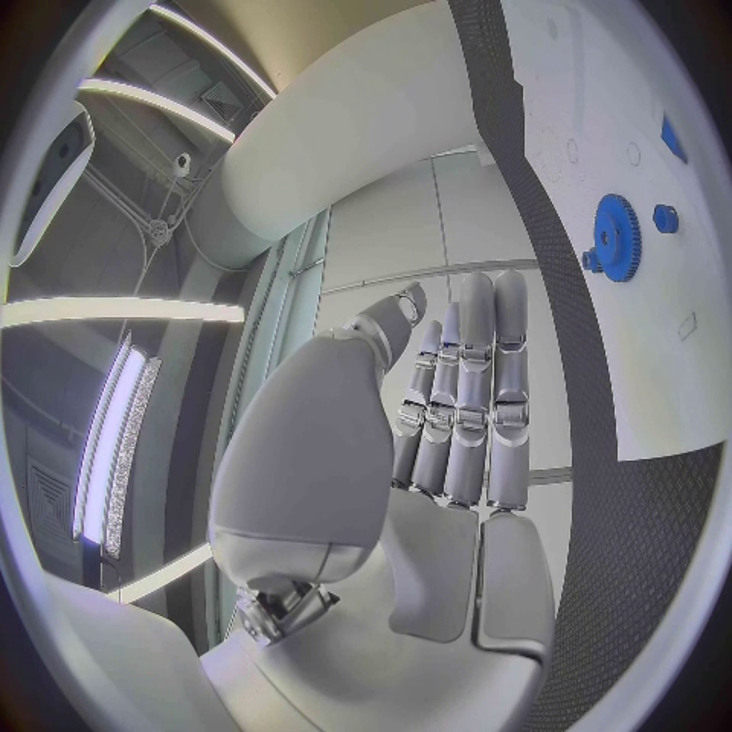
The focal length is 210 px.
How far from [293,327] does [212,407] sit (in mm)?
964

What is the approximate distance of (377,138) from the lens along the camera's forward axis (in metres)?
0.95

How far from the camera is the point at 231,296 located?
180.4 cm

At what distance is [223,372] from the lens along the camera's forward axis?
1.44 m

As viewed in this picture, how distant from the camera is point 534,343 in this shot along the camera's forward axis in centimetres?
86.9

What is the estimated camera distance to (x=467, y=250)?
3.589ft

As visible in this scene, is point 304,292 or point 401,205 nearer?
point 401,205

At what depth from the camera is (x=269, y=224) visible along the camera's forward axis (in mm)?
1507

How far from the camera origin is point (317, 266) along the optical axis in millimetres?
1984

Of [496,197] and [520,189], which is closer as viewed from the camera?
[520,189]

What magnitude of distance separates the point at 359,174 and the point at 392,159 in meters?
0.25

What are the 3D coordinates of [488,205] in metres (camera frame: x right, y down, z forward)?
(0.806, -0.887, 1.099)

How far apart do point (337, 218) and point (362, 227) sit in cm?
32.4

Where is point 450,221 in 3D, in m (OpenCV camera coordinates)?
(0.539, -0.783, 1.184)

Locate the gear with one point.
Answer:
(613,229)

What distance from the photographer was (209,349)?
149.0 cm

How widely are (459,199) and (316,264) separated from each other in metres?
1.46

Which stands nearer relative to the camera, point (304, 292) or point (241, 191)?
point (241, 191)
